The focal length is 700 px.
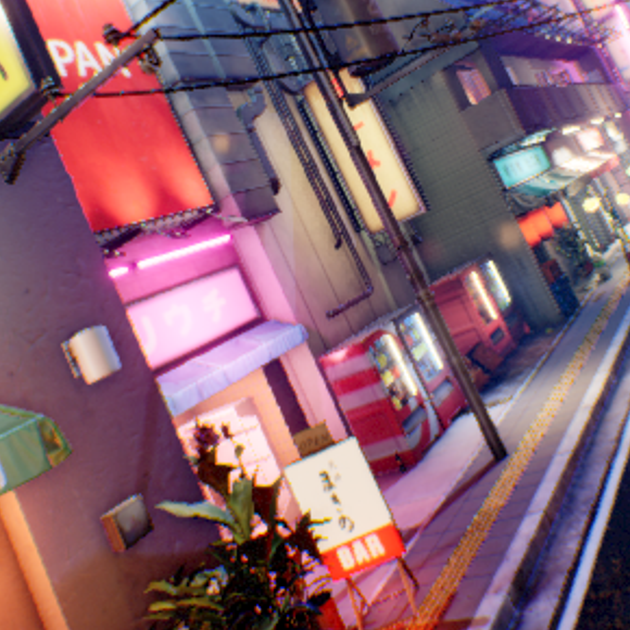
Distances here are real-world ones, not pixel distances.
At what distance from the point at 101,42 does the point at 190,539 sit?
7085 mm

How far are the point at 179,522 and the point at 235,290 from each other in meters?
5.27

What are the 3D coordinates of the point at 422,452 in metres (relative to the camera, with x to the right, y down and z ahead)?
(1.78, 2.09, 11.84)

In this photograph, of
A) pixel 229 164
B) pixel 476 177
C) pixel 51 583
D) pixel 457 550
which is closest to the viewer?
pixel 51 583

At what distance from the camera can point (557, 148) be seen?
21215 mm

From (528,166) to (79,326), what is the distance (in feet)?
47.8

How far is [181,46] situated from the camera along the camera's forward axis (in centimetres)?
1091

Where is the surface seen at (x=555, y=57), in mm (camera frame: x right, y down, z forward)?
(9862, -10594, 26549)

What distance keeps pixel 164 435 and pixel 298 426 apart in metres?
5.30

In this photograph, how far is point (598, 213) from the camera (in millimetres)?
23432

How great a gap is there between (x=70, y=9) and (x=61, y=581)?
7.63m

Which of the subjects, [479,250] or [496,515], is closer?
[496,515]

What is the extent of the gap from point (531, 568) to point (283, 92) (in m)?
9.85

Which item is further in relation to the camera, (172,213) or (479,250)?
(479,250)

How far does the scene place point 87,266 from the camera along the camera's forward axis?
6.71 metres

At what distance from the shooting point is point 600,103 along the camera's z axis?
24011 mm

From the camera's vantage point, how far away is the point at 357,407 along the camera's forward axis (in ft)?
38.3

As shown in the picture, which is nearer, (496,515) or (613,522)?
(613,522)

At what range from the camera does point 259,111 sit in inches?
494

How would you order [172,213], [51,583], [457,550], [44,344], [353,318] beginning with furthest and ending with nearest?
[353,318] → [172,213] → [457,550] → [44,344] → [51,583]

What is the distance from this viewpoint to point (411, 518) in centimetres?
950

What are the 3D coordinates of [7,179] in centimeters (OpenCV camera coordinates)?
(-275, -127, 626)

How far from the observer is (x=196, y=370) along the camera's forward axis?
1011cm
